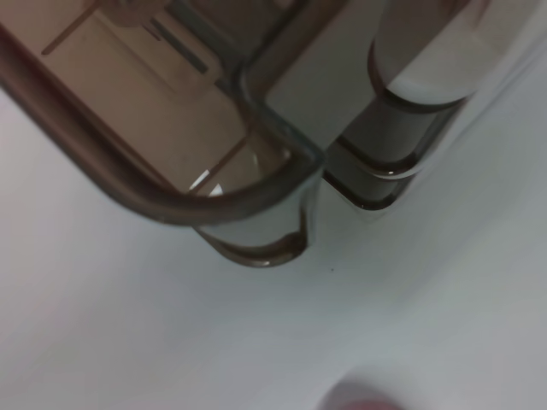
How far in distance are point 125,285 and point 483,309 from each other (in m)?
0.23

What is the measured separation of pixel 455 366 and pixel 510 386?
0.03 meters

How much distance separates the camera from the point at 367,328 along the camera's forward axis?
0.33 metres

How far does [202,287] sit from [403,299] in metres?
0.13

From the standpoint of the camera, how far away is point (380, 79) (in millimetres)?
155

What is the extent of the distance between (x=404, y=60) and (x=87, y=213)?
10.09 inches

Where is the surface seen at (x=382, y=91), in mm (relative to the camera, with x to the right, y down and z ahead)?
(37, -33, 161)

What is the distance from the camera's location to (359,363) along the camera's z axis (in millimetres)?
333

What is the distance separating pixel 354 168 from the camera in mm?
269

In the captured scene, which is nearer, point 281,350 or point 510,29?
point 510,29

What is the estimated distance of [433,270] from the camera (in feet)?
1.10

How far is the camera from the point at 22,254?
0.35 m

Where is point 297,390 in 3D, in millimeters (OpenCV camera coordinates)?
(23, 120, 335)

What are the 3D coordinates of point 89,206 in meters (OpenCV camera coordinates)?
(-0.112, 0.004, 0.350)

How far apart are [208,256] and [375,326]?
114 mm

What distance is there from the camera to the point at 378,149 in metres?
0.22

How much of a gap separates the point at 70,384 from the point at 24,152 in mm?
154

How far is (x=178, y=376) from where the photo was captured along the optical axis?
340 mm

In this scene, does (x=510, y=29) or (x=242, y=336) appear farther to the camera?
(x=242, y=336)

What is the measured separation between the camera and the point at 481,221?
1.097 feet
